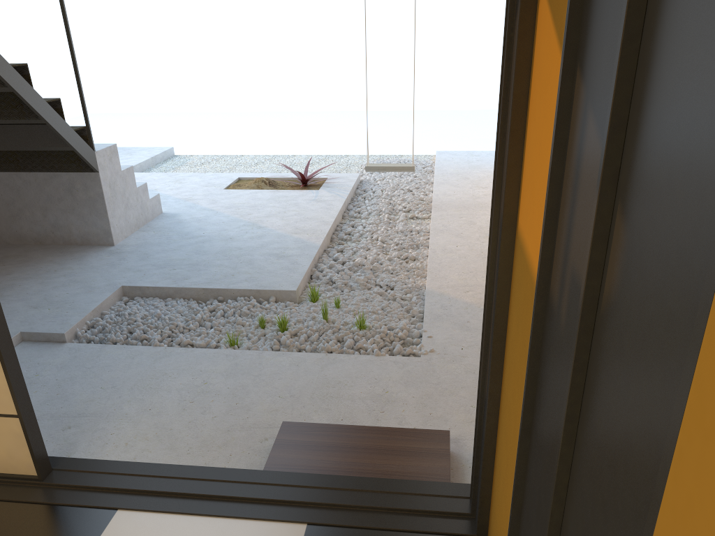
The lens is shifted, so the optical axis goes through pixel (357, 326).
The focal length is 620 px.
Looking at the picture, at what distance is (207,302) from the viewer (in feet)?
13.1

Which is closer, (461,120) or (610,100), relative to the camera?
(610,100)

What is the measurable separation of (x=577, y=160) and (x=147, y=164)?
7.91 metres

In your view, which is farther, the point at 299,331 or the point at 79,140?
the point at 79,140

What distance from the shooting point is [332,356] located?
10.9 feet

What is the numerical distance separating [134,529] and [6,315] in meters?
2.33

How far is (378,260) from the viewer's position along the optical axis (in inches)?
184

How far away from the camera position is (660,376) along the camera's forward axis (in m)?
0.58

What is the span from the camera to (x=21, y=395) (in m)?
2.10

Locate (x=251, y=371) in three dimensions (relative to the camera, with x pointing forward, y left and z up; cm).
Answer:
(319, 55, -24)

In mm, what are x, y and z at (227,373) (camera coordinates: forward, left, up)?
(3181, 668, -245)

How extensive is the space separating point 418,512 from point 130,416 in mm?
1501

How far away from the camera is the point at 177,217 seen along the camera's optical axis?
5561 mm

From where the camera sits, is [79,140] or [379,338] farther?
[79,140]

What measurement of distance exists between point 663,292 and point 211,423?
96.6 inches

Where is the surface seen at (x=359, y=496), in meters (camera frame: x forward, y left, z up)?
(2.12, -0.01, -0.59)

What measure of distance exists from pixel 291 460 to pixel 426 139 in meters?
11.7

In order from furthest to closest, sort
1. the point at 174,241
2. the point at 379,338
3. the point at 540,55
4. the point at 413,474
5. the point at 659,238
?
the point at 174,241 → the point at 379,338 → the point at 413,474 → the point at 540,55 → the point at 659,238

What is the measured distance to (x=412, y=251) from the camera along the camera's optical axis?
4.86 m

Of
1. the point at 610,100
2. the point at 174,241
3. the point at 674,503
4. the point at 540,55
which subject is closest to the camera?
the point at 674,503

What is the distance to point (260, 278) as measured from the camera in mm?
4197

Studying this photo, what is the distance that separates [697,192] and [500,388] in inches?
49.0

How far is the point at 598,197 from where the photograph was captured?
744mm
